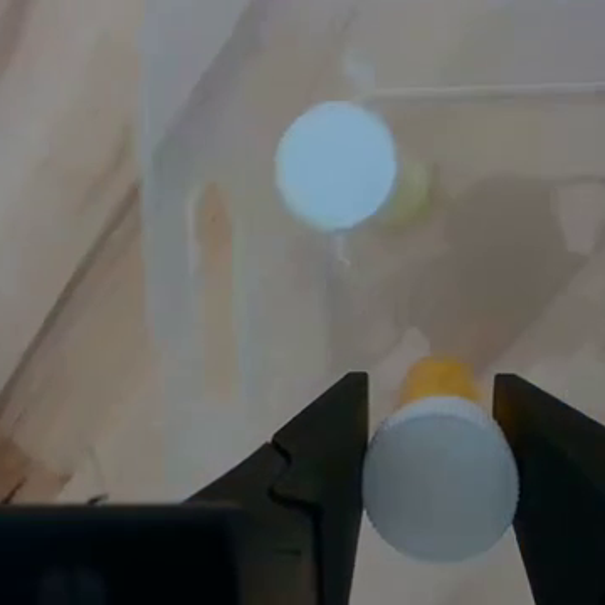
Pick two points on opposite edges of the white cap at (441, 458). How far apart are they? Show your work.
Actual size: about 2.8 cm
Opposite edges: (441, 397), (441, 560)
Size in the image = 560 - 397 = 163 px
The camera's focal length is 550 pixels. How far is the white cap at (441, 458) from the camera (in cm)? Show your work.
Depth = focal length * actual size / size in the image = 550 * 2.8 / 163 = 9.4 cm
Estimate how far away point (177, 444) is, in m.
0.215
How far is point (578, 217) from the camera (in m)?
0.173
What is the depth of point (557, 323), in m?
0.180
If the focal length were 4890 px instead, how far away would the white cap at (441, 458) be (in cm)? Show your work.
Depth = focal length * actual size / size in the image = 4890 * 2.8 / 163 = 84.0 cm
